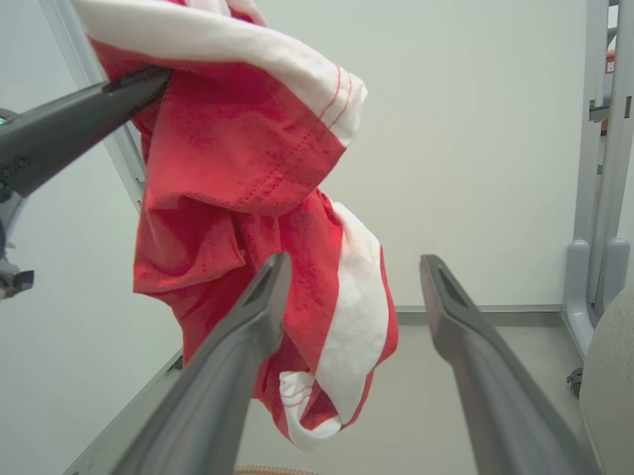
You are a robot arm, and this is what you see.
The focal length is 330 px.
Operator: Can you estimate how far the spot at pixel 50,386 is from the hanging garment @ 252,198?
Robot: I'd say 695 mm.
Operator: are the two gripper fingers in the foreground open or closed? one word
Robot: open
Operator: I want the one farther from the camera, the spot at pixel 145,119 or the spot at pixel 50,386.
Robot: The spot at pixel 50,386 is the farther one.
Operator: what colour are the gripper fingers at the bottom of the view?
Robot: dark grey
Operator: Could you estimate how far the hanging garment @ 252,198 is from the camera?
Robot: Roughly 137 mm from the viewpoint.
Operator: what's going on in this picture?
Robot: a red and white piece of fabric hangs from a dark robot arm or gripper in front of pale panels, with another gripper's two fingers in the foreground.
